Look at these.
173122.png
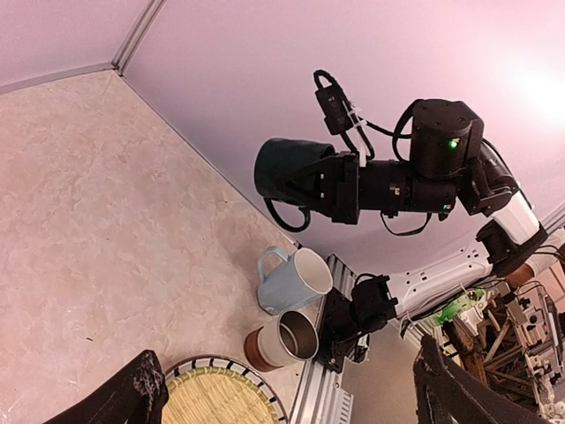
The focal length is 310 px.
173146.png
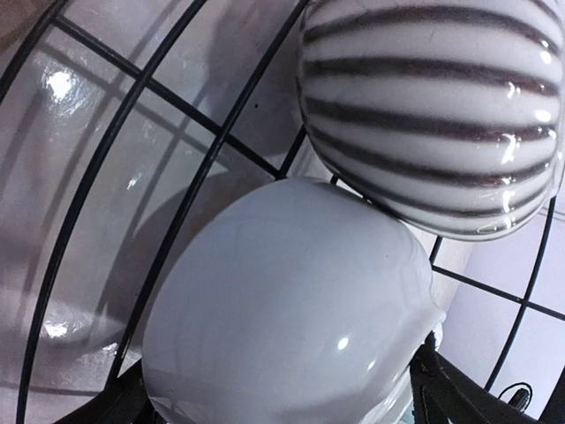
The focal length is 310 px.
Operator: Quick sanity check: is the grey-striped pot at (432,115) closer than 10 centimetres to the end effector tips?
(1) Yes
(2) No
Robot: (1) Yes
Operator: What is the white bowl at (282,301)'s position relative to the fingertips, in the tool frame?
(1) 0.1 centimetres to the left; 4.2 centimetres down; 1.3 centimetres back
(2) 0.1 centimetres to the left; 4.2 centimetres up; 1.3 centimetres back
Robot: (2) 0.1 centimetres to the left; 4.2 centimetres up; 1.3 centimetres back
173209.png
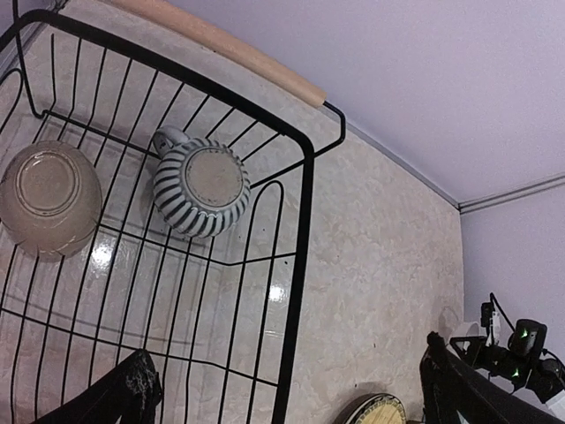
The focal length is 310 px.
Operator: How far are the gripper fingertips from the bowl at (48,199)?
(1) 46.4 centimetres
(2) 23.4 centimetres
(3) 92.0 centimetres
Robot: (2) 23.4 centimetres
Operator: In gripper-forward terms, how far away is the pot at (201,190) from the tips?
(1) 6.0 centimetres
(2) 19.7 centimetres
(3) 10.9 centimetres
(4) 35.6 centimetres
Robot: (2) 19.7 centimetres
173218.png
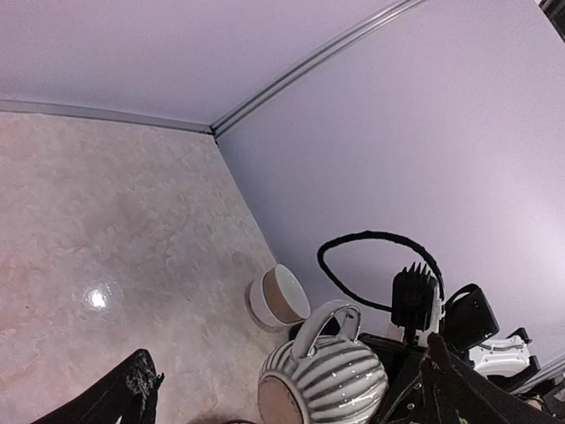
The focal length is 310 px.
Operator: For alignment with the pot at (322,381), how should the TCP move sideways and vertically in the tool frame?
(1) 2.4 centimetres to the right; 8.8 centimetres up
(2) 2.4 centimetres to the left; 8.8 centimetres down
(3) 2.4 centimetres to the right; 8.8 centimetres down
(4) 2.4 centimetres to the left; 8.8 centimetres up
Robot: (3) 2.4 centimetres to the right; 8.8 centimetres down
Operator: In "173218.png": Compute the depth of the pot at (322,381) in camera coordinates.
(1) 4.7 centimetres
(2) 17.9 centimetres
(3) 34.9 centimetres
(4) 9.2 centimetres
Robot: (2) 17.9 centimetres
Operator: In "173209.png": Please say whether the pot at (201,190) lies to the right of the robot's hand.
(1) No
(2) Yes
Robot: (1) No
